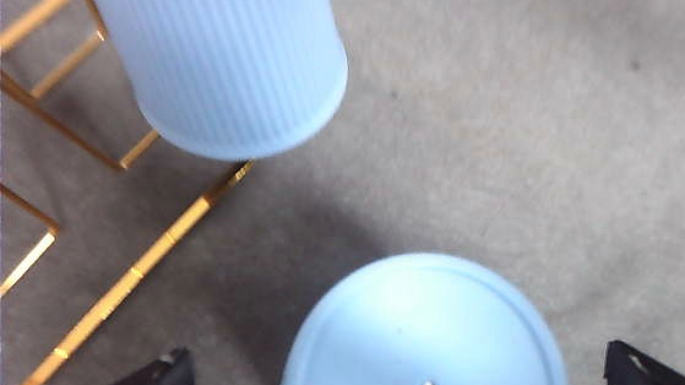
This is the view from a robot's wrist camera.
the blue cup at pixel 218,19 left/right of gripper	Left.
forward gripper travel left to the blue cup at pixel 218,19	6 cm.
